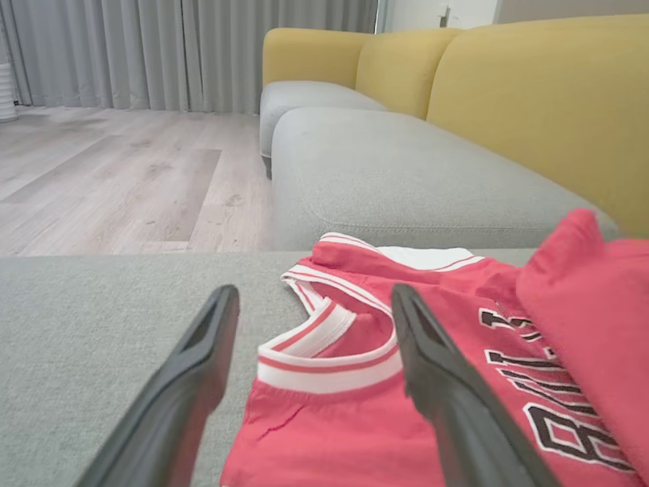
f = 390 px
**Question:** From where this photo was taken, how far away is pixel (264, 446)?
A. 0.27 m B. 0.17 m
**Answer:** B.

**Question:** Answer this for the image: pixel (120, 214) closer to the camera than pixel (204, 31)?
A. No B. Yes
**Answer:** B.

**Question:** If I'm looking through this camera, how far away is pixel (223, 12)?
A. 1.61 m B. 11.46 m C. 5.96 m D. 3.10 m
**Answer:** D.

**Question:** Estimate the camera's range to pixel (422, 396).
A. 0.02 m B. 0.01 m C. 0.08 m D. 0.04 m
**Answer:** C.

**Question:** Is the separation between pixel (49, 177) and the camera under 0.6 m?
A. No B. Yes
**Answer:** A.

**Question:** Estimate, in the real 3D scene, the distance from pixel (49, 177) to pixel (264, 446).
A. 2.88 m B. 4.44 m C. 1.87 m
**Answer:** C.

